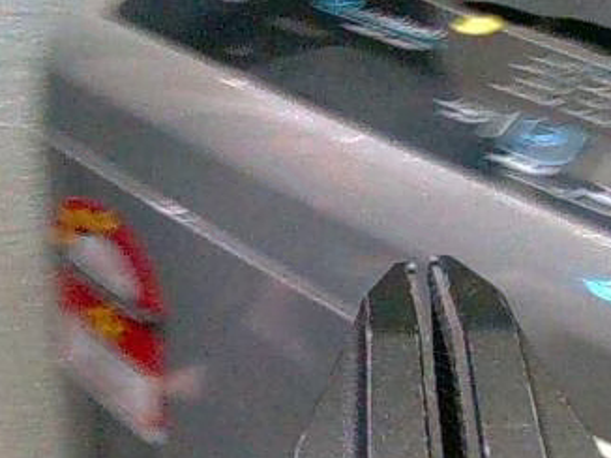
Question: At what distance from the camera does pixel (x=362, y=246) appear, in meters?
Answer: about 0.219 meters

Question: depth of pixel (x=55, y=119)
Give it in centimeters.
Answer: about 30.9 centimeters

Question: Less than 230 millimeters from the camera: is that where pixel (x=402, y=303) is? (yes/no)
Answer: yes

